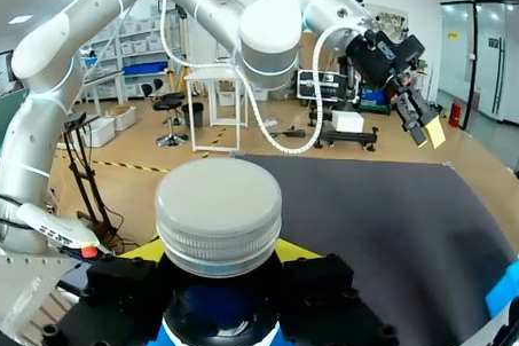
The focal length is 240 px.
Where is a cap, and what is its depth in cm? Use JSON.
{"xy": [219, 213], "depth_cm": 7.3}
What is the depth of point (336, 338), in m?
0.048
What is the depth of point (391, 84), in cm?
26.2
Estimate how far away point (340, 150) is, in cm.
233.0
